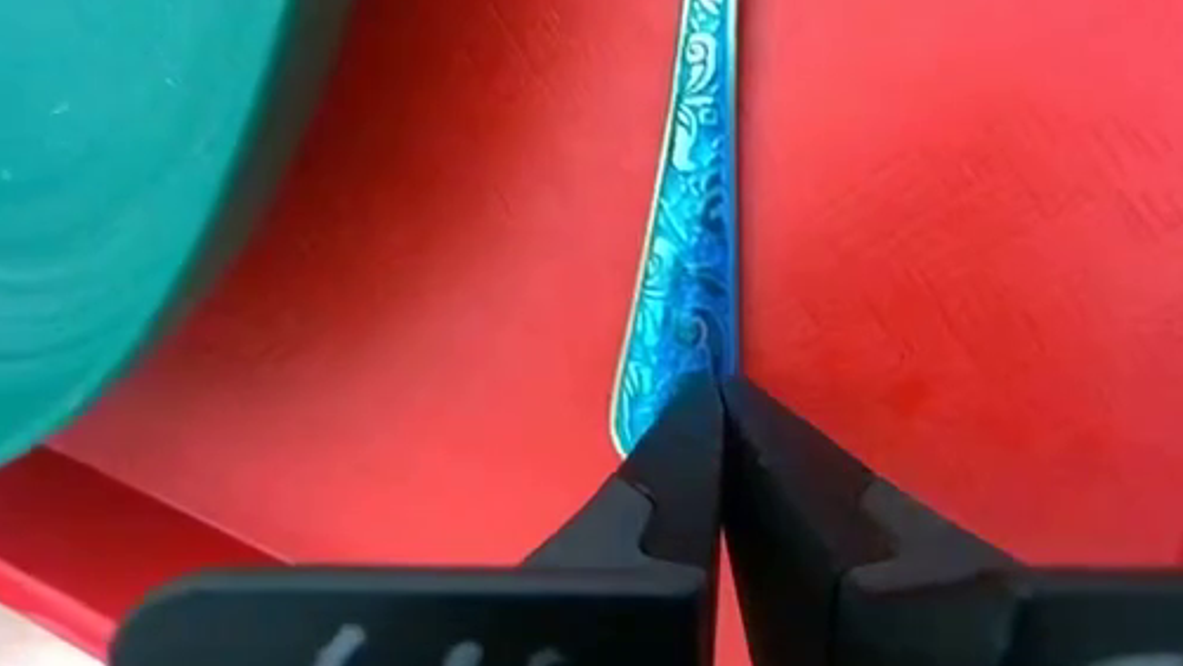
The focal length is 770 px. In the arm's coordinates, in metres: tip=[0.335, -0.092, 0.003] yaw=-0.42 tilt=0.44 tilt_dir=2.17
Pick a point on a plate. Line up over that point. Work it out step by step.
Plate: pixel (72, 133)
Going straight down, the gripper lands at: (729, 390)
Offset right in the picture: about -0.131 m
Offset up in the picture: about 0.040 m
Picture right, in the arm's axes = (cos(yaw), sin(yaw)) = (cos(-0.42), sin(-0.42)) = (0.913, -0.408)
Picture up, in the arm's axes = (-sin(yaw), cos(yaw)) = (0.408, 0.913)
Move = offset right * picture right + offset up * picture up = -0.131 * (0.913, -0.408) + 0.040 * (0.408, 0.913) = (-0.103, 0.090) m
Goal = tip + move = (0.335, -0.092) + (-0.103, 0.090) = (0.232, -0.002) m
Length of the move = sqrt((-0.103)^2 + 0.090^2) = 0.137 m
Already lined up (within 0.02 m)? 0.137 >= 0.02, so no
